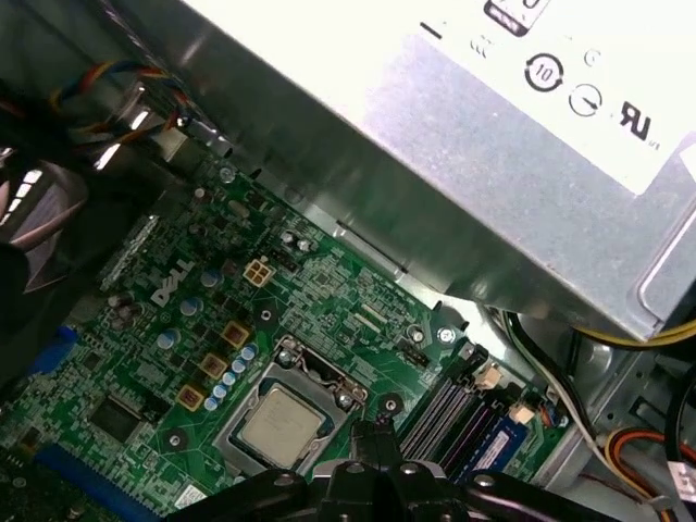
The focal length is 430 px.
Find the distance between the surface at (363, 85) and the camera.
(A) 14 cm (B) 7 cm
B
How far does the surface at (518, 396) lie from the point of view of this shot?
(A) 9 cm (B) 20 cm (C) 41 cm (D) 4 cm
B
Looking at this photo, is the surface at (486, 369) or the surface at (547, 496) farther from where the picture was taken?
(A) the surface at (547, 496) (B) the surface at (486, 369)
B
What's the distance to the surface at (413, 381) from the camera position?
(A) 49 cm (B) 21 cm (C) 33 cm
B
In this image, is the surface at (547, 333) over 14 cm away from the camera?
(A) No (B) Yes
B
